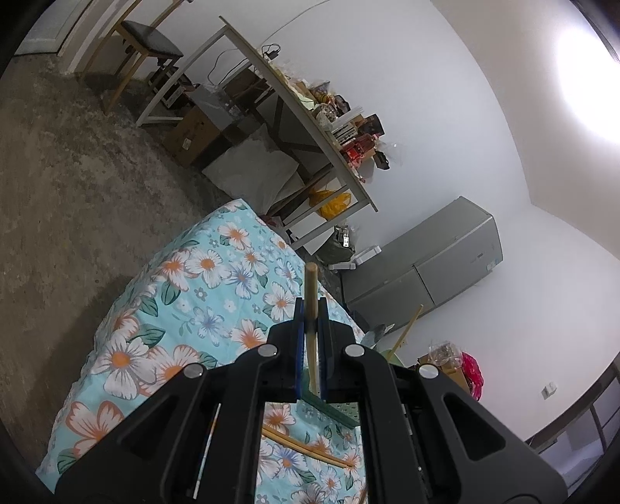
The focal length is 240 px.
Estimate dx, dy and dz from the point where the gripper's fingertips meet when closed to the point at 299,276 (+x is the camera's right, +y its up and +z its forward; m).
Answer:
(-0.024, -0.025, 0.355)

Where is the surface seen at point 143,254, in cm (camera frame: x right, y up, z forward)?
(-61.5, -3.0, 71.1)

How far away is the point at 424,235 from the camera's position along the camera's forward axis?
7.085ft

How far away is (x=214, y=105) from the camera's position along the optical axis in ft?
3.29

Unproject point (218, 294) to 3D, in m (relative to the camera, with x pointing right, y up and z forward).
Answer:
(-0.120, -0.061, 0.287)

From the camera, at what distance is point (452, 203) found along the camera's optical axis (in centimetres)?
219.8

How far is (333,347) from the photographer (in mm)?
84

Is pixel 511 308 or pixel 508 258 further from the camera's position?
pixel 508 258

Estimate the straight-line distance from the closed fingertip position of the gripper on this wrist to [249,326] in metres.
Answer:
0.19

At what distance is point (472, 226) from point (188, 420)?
88.96 inches

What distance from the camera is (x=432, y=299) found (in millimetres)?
2075

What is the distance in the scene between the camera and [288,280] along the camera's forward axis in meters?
0.43

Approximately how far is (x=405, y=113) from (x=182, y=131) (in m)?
1.96

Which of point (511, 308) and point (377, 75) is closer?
point (511, 308)

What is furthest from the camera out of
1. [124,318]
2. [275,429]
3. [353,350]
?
[275,429]

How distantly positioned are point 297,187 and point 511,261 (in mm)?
2313

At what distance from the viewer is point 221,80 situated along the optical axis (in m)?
1.52

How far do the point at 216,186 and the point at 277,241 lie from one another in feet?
3.62

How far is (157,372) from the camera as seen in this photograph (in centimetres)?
15.6

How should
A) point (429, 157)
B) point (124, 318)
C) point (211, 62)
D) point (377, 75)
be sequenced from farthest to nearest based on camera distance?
point (429, 157) > point (377, 75) > point (211, 62) > point (124, 318)

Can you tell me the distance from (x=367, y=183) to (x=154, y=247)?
6.485ft

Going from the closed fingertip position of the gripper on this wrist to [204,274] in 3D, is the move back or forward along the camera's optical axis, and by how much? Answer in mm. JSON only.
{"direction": "forward", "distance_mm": 159}

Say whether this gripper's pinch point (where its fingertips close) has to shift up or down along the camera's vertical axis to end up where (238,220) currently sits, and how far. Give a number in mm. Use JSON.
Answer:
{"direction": "up", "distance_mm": 87}

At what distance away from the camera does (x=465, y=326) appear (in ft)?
5.90

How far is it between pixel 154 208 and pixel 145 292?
839 millimetres

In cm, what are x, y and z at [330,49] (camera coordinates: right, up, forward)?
(17.8, 188.4, 169.1)

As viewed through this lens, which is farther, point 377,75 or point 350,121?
point 377,75
